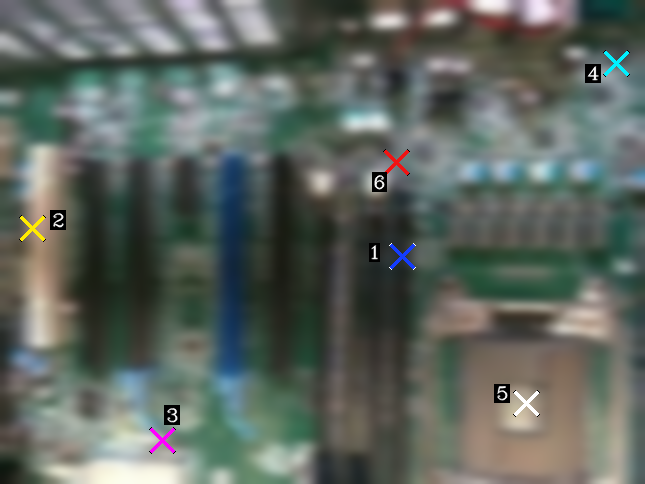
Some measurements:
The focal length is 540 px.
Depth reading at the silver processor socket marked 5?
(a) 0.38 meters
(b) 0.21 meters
b
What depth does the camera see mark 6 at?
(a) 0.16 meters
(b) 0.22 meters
b
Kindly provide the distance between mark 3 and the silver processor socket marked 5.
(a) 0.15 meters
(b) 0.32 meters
a
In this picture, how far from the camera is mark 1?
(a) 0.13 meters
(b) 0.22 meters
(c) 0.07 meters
b
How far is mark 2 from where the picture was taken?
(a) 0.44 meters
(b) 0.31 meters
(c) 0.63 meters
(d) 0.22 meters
d
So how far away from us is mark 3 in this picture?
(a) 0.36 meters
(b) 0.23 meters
b
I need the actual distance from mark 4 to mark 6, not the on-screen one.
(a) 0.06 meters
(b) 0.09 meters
b
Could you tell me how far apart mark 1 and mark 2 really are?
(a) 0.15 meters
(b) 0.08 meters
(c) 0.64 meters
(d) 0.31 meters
a
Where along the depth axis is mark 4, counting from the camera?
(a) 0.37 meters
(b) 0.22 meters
b
